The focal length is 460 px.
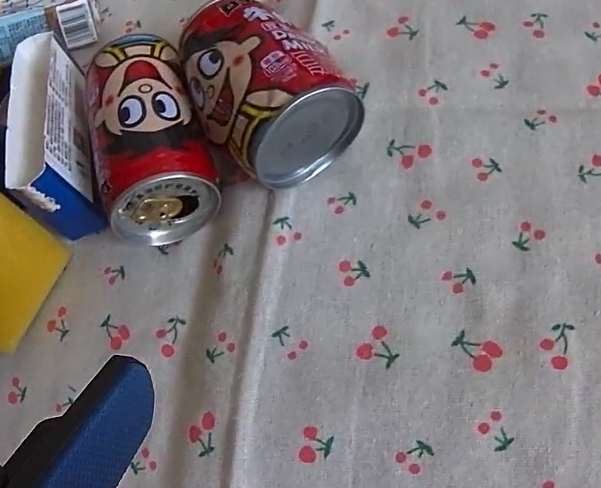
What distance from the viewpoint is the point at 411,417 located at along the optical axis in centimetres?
17.7

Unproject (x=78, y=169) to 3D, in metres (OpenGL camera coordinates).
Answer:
(-0.102, 0.031, -0.224)

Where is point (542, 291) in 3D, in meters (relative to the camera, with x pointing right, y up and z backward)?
(0.087, -0.019, -0.177)

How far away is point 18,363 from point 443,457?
203 millimetres

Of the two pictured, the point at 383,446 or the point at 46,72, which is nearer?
the point at 383,446

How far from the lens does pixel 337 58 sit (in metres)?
0.238

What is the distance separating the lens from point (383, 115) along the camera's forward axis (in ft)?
0.725

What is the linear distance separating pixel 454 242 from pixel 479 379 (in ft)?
0.174

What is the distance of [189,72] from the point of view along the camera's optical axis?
8.52 inches

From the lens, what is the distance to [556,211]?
18.5cm

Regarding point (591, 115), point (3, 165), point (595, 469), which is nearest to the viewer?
point (595, 469)

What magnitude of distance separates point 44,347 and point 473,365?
196 mm

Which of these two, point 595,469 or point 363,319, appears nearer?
point 595,469

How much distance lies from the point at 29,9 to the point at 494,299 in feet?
0.971

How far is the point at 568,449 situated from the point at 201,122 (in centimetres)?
19.2

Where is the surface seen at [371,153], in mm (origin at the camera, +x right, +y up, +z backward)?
(30, 38, -217)

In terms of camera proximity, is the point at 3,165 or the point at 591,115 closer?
the point at 591,115

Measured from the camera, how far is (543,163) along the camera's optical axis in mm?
192

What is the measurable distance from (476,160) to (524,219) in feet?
0.105

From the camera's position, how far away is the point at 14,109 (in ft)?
0.710

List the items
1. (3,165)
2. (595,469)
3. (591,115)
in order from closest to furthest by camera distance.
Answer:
(595,469)
(591,115)
(3,165)

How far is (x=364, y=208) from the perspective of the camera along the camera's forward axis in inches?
8.23

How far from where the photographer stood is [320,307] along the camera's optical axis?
20.1 cm
